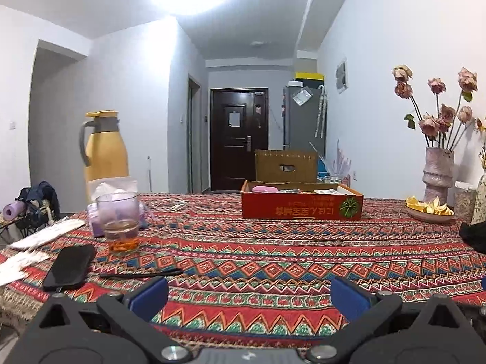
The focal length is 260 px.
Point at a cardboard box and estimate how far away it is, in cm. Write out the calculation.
Location: (260, 206)
Edge pixels: (241, 199), (363, 202)
Apparent span = √((363 − 241)² + (202 − 199)²) = 122 px
Real span ≈ 31.9 cm
Distance = focal length × real span ÷ apparent span = 260 × 31.9 ÷ 122 = 68.0 cm
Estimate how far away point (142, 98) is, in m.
2.689
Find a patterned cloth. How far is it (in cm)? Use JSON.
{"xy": [254, 283], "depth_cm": 34.3}
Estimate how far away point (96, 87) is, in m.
2.648
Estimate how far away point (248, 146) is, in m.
4.907
